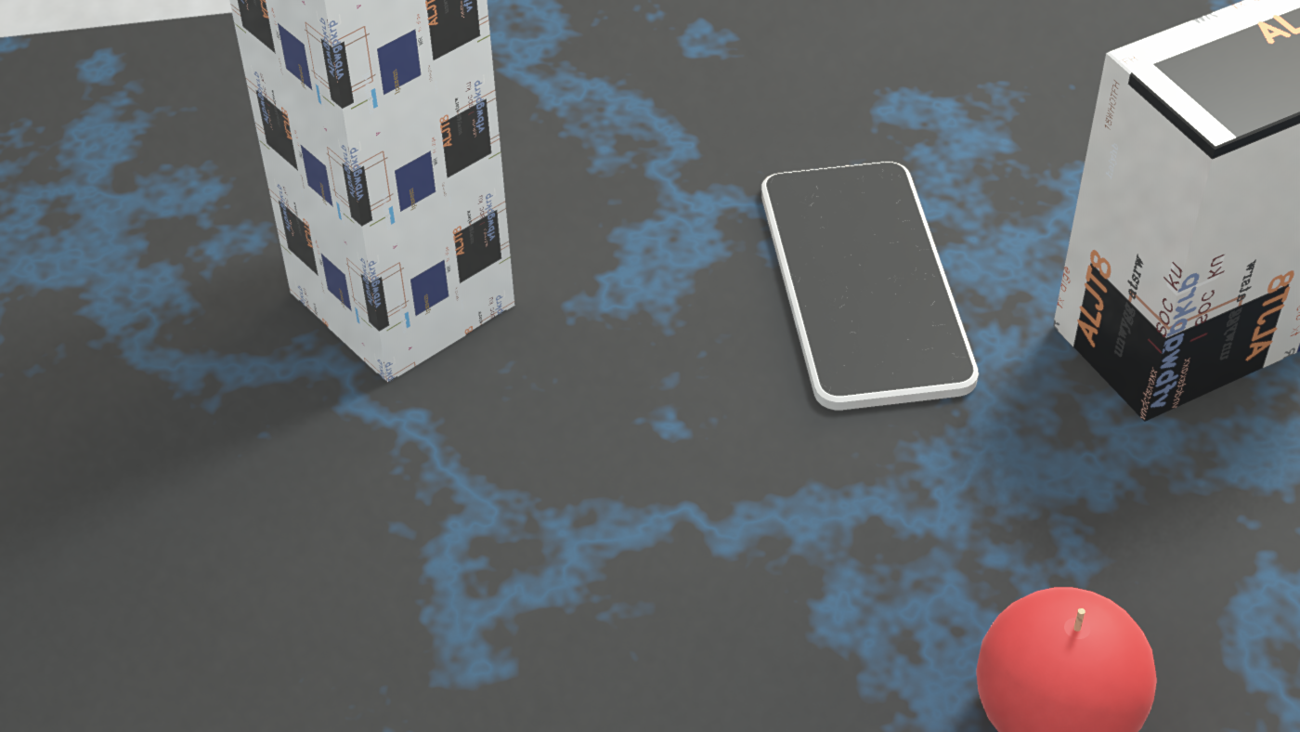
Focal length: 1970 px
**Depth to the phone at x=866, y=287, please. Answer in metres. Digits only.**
0.872

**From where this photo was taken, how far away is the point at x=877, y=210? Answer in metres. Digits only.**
0.905

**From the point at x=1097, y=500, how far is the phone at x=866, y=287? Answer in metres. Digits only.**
0.143

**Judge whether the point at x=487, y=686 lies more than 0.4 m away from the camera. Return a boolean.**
true

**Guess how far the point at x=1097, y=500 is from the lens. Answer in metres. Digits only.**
0.799

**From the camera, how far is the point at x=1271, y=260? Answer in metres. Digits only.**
0.789

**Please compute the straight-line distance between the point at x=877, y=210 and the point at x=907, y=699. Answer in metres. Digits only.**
0.259

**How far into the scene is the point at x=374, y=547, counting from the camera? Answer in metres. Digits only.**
0.788

